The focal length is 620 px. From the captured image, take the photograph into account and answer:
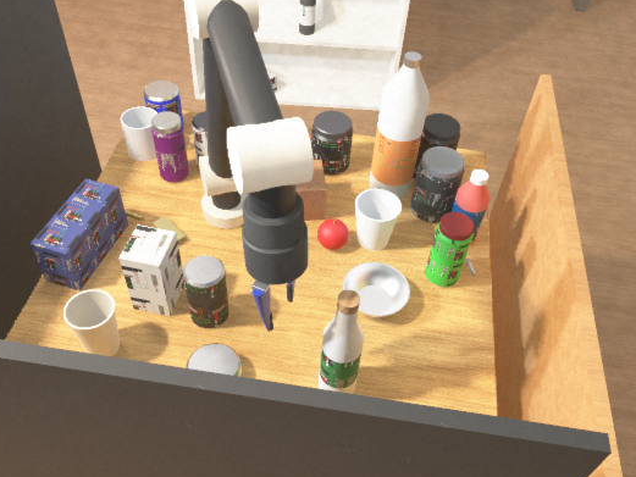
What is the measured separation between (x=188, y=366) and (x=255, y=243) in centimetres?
31.9

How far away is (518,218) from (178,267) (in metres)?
0.691

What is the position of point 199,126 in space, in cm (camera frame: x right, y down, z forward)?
(-23.3, -22.1, 123.8)

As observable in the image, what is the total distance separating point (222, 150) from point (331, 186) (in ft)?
1.047

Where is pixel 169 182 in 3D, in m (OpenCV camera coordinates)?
(-0.308, -0.116, 1.303)

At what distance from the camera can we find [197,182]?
1307 millimetres

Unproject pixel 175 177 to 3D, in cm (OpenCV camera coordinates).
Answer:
(-29.2, -12.5, 128.6)

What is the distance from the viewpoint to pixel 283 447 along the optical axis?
2.255 ft

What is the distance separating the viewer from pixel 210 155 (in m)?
1.096

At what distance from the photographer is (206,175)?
1.132 metres

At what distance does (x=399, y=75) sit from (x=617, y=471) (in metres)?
0.723

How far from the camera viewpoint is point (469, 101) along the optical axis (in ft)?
8.639

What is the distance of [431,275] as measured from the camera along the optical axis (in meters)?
1.137

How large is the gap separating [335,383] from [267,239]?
311 mm

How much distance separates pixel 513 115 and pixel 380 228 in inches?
66.05

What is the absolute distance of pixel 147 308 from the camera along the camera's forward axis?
107.5cm

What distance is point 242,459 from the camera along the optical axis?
2.391ft

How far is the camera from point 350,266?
3.851ft
